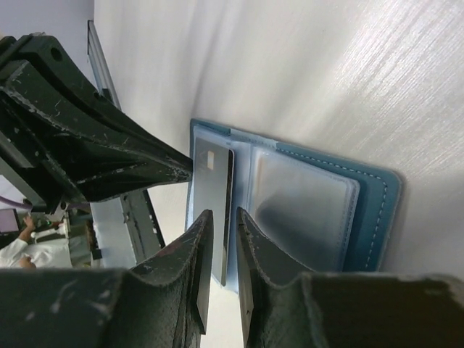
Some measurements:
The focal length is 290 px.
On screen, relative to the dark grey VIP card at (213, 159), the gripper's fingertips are lower.
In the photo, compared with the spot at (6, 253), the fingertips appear higher.
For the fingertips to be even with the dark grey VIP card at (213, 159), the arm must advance 41 millimeters.
